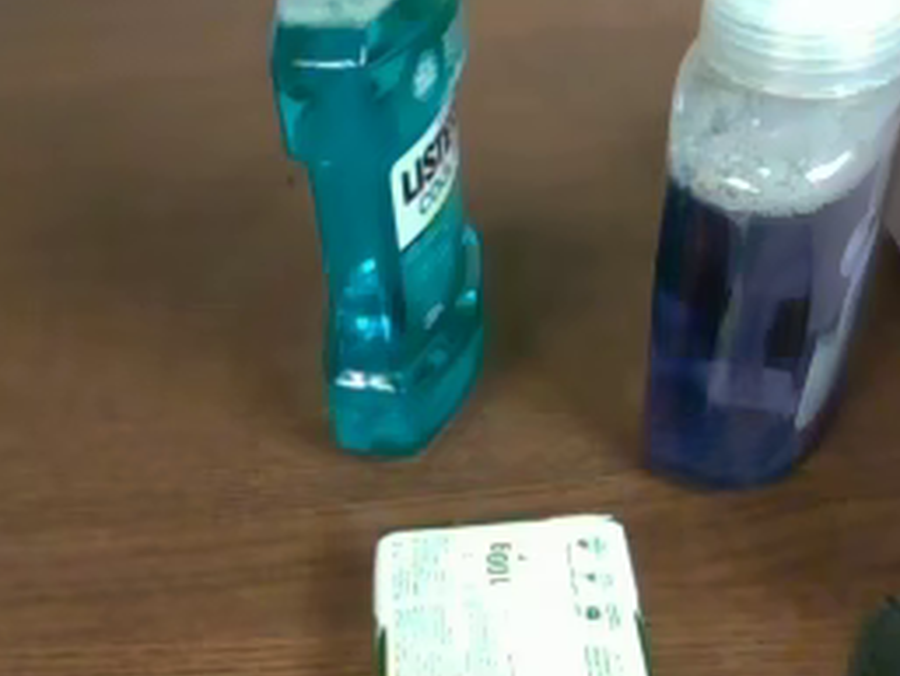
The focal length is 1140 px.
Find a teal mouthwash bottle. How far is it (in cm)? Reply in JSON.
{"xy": [365, 54], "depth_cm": 23.7}
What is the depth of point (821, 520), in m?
0.281
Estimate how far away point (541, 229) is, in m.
0.382
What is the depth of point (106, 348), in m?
0.362
